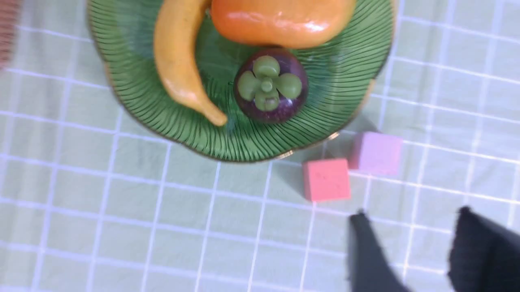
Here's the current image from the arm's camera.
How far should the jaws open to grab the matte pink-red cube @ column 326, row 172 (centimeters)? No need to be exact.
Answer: 4
